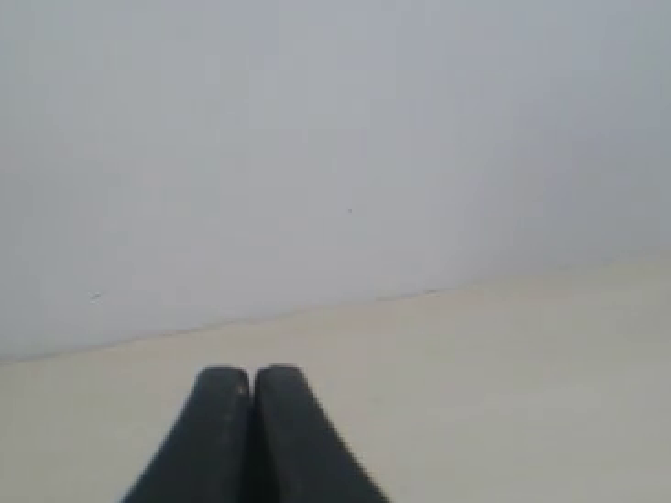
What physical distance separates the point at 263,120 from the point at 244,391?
0.585 m

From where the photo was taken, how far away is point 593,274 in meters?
0.759

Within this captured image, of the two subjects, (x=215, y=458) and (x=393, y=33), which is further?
(x=393, y=33)

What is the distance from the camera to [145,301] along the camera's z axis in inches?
28.69

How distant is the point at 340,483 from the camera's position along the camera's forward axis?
0.089 m

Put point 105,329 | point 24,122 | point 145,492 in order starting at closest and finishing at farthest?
point 145,492, point 24,122, point 105,329

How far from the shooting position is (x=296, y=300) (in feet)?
2.456

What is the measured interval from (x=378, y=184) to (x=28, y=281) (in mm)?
289

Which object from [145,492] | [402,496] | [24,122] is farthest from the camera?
[24,122]

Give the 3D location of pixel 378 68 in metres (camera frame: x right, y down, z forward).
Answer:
(0.033, -0.137, 0.677)

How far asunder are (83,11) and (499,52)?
30.9 centimetres

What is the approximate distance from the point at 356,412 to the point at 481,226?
213 mm

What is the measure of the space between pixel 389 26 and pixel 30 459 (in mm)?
393

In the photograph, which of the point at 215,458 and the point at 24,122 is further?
the point at 24,122

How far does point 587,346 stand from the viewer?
0.656m

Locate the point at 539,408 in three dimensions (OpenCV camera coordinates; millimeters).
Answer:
(126, 97, 591)

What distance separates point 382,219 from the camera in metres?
0.730

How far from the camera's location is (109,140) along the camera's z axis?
2.192 ft

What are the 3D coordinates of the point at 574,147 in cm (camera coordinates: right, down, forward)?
(18.6, -8.2, 72.8)

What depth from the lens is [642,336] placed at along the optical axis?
65.9cm

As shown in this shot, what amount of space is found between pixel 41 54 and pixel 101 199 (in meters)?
0.120

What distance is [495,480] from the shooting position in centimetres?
53.0
